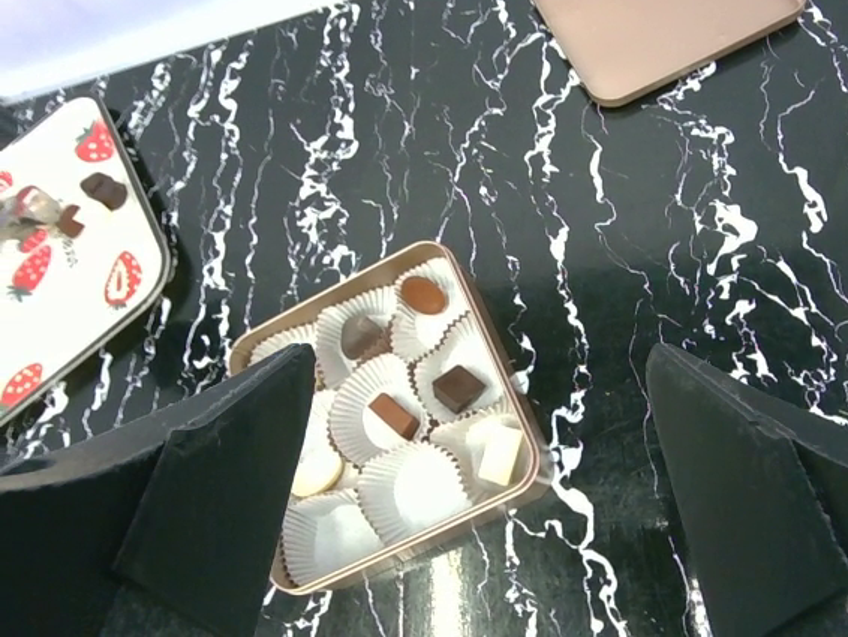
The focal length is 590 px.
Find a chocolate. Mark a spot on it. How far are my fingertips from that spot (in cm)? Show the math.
Where the fingertips would meet: at (478, 360), depth ≈ 14.9 cm
Chocolate: at (457, 388), depth ≈ 40.6 cm
Ahead = object depth - fingertip depth = 40.6 - 14.9 = 25.7 cm
Right of the fingertips ≈ -1.7 cm
Down from the fingertips ≈ 5.3 cm
Total distance = √(ahead² + right² + down²) = √(25.7² + (-1.7)² + 5.3²) = 26.3 cm
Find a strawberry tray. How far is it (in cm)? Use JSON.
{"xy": [84, 255], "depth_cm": 59.6}
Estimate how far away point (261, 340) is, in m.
0.443
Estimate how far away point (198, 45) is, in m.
0.685
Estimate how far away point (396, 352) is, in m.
0.422
